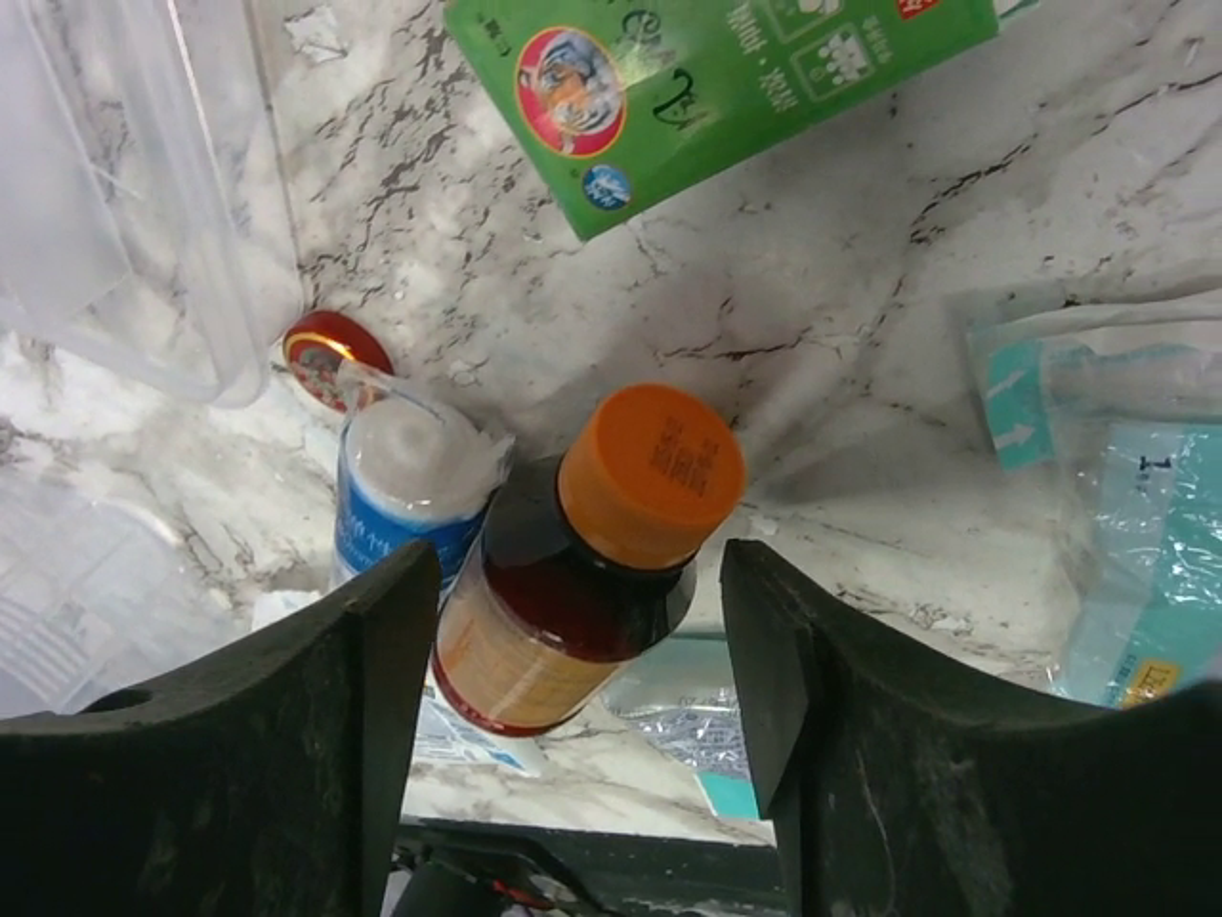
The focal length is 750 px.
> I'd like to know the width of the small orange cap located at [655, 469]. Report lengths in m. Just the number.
0.026
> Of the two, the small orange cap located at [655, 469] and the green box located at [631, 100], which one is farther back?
small orange cap
